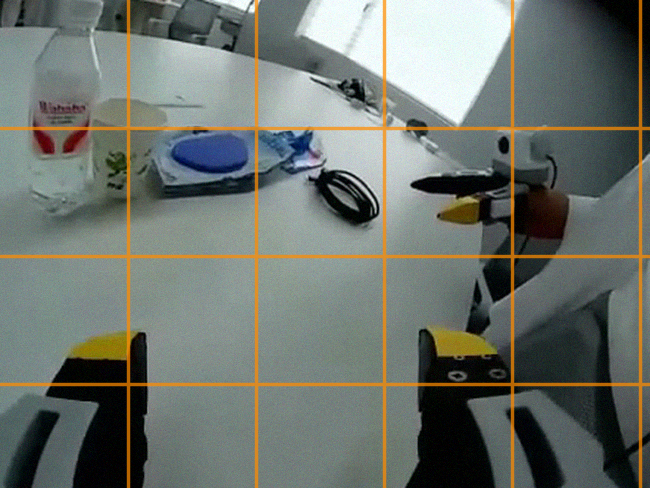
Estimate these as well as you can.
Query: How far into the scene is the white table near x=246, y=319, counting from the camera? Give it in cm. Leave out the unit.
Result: 23.5
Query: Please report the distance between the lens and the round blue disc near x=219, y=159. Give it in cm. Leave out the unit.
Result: 35.6
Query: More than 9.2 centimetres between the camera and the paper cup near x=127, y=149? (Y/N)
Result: Y
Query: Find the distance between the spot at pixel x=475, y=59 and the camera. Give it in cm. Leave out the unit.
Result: 184.4
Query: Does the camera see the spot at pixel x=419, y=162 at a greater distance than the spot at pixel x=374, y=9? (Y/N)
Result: N
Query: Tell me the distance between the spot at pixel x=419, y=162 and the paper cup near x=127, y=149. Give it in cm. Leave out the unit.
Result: 100.1
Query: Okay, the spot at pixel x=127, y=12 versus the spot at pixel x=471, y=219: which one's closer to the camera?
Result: spot at pixel x=471, y=219
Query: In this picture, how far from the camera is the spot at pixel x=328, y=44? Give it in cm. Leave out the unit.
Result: 235.6
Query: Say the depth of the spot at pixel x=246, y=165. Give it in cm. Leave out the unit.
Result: 38.2
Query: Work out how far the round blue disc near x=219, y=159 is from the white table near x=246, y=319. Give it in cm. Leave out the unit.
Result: 21.5
